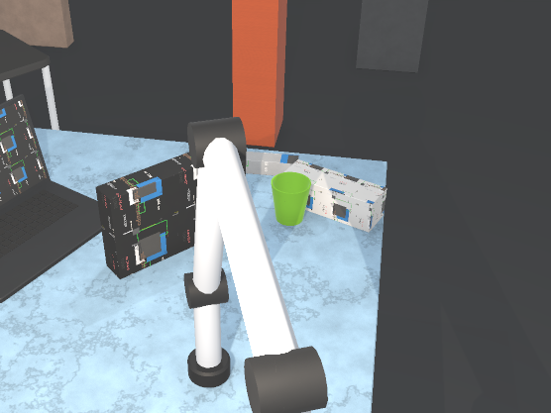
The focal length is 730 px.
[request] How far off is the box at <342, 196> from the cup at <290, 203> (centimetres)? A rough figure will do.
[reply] 11
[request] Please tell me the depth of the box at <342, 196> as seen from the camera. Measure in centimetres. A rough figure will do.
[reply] 152
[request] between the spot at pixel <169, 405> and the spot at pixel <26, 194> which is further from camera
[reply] spot at pixel <26, 194>
